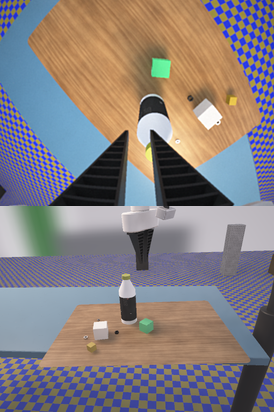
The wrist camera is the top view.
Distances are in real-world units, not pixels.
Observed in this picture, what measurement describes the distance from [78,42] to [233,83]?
0.391 metres

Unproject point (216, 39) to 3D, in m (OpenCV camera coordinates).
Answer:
(0.183, -0.145, 0.317)

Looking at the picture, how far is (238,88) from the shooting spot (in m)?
0.353

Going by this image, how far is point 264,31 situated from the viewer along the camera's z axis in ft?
2.813

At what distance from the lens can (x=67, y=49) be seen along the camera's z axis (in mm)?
345

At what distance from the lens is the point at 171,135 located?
0.255 meters

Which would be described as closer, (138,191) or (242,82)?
(242,82)

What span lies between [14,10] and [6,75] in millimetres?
1047

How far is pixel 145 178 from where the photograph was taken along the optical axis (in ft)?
1.540

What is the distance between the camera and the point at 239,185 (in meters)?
0.479

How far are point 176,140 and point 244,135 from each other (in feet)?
0.721

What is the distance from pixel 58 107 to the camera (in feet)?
1.313

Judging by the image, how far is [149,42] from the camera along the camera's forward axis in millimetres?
332

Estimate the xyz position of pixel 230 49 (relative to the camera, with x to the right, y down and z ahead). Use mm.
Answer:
(222, -126, 322)

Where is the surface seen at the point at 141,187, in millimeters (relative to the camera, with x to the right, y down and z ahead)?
(15, 285, 487)

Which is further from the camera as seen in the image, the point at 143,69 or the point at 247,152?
the point at 247,152

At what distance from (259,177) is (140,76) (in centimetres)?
197.5

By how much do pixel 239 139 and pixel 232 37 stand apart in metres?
0.829

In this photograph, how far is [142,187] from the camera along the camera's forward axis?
48.7cm

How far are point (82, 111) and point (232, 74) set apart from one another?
39.1 cm
